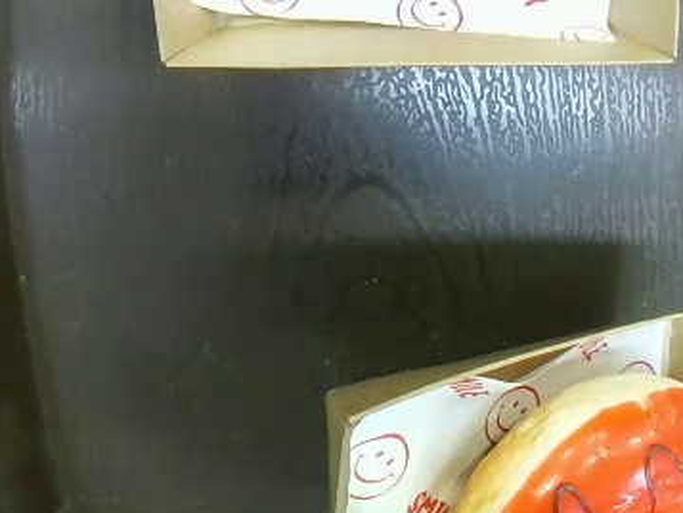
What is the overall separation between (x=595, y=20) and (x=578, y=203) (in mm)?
60

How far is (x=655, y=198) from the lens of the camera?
21.4 centimetres

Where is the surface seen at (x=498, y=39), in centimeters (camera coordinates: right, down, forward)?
(4.2, -6.1, 18.2)

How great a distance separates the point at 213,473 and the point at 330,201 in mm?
108

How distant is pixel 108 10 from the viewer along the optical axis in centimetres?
19.6

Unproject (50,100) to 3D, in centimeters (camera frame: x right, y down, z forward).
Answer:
(-9.1, -5.1, 20.3)

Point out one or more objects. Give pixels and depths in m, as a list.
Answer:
- red-glazed donut [674,452]: 0.165 m
- carton [395,452]: 0.154 m

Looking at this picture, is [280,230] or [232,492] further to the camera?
[232,492]

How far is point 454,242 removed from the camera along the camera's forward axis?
0.22m

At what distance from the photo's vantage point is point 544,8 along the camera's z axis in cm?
18.6

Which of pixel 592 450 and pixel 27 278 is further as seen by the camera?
pixel 27 278

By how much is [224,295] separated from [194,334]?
0.02 metres

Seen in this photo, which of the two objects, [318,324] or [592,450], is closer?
[592,450]

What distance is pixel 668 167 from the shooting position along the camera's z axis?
211 mm

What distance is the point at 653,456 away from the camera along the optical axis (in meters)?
0.16

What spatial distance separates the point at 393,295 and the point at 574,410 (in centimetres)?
7.9

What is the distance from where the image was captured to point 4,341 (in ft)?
0.72

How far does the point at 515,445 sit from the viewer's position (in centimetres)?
15.7
